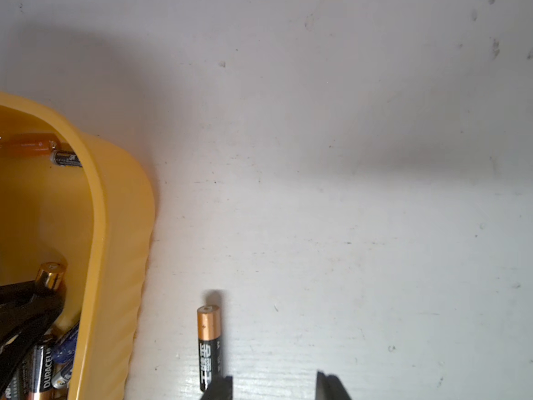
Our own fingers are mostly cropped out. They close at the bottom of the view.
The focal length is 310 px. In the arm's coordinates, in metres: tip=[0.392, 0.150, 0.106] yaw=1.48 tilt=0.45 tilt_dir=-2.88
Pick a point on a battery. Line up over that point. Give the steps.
Battery: pixel (207, 313)
Spot straight below the gripper: (295, 300)
Offset right in the picture ~ -0.052 m
Offset up in the picture ~ -0.007 m
Picture right, in the arm's axes = (cos(yaw), sin(yaw)) = (cos(1.48), sin(1.48)) = (0.091, 0.996)
Picture up, in the arm's axes = (-sin(yaw), cos(yaw)) = (-0.996, 0.091)
Move = offset right * picture right + offset up * picture up = -0.052 * (0.091, 0.996) + (-0.007) * (-0.996, 0.091) = (0.002, -0.052) m
Goal = tip + move = (0.392, 0.150) + (0.002, -0.052) = (0.394, 0.098) m
Length of the move = sqrt(0.002**2 + (-0.052)**2) = 0.052 m
Already lined up (within 0.02 m)? 0.052 >= 0.02, so no
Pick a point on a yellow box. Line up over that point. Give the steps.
Yellow box: pixel (7, 200)
Spot straight below the gripper: (295, 300)
Offset right in the picture ~ -0.201 m
Offset up in the picture ~ 0.055 m
Picture right, in the arm's axes = (cos(yaw), sin(yaw)) = (cos(1.48), sin(1.48)) = (0.091, 0.996)
Picture up, in the arm's axes = (-sin(yaw), cos(yaw)) = (-0.996, 0.091)
Move = offset right * picture right + offset up * picture up = -0.201 * (0.091, 0.996) + 0.055 * (-0.996, 0.091) = (-0.073, -0.195) m
Goal = tip + move = (0.392, 0.150) + (-0.073, -0.195) = (0.319, -0.045) m
Length of the move = sqrt((-0.073)**2 + (-0.195)**2) = 0.208 m
Already lined up (within 0.02 m)? 0.208 >= 0.02, so no
